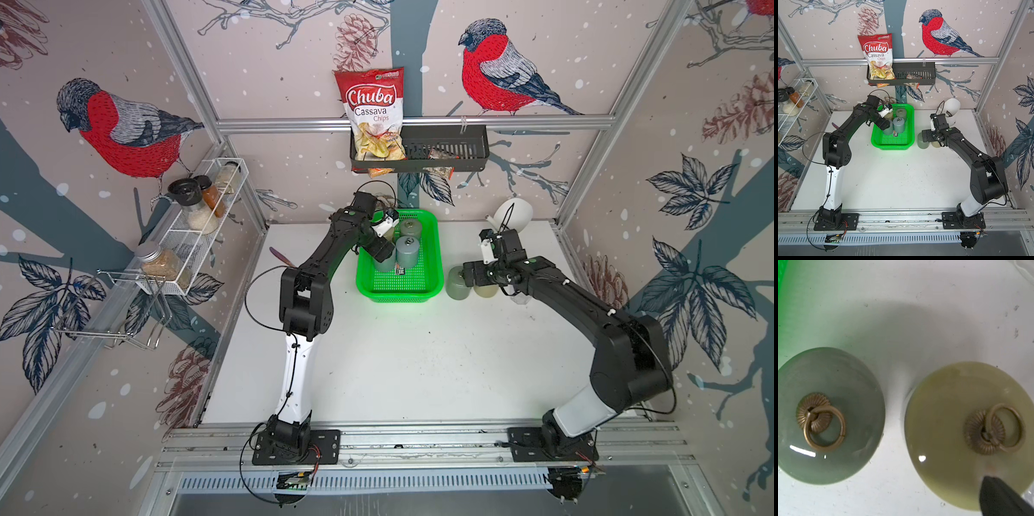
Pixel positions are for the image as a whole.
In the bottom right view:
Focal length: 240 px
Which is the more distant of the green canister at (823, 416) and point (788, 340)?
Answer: point (788, 340)
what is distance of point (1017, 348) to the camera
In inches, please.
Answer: around 9.8 inches
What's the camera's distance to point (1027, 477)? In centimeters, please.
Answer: around 15.2 centimeters
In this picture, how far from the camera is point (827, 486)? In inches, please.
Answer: around 8.8 inches
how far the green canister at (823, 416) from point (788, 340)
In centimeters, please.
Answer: around 13.5 centimeters
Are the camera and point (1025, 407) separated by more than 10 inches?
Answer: no
